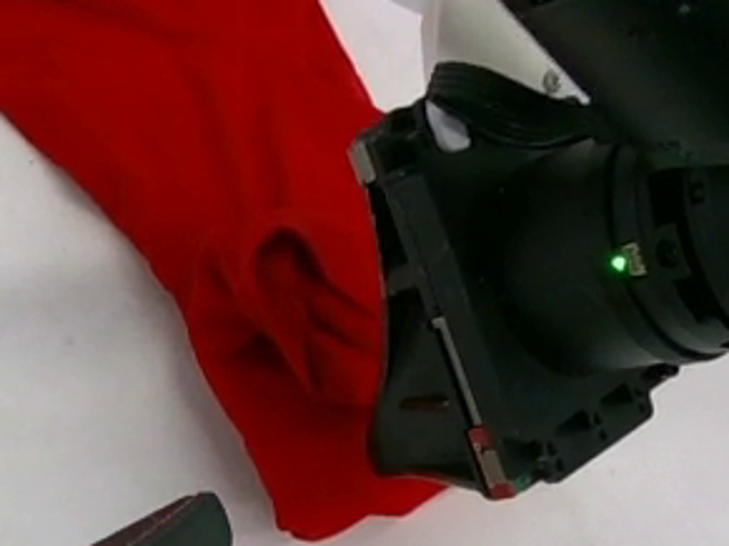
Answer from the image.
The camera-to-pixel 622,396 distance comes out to 25.3 centimetres.
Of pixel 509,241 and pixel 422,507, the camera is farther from pixel 422,507.
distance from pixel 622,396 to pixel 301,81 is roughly 26.3 centimetres
